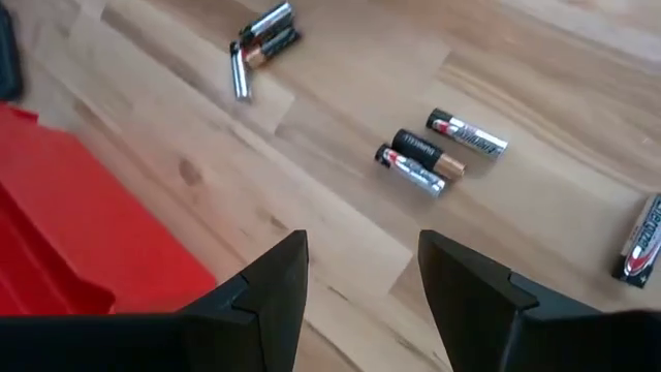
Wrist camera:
how far do I still have to push forward to be even with the silvery battery at pixel (634, 267)
Answer in m.
0.049 m.
Tell me how to nudge the arm so it's aiming right at the silvery battery at pixel (634, 267). Answer in m.
Right 0.141 m, then down 0.043 m.
